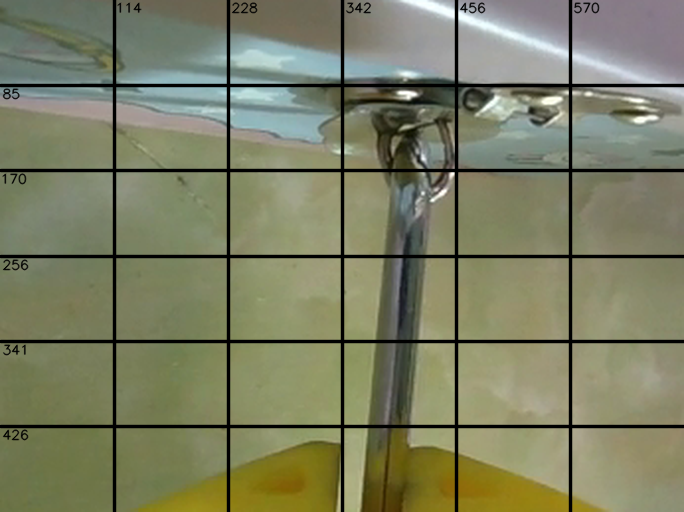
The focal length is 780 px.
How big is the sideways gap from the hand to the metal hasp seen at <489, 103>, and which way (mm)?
Right: 10 mm
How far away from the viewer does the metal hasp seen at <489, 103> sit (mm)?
About 67 mm
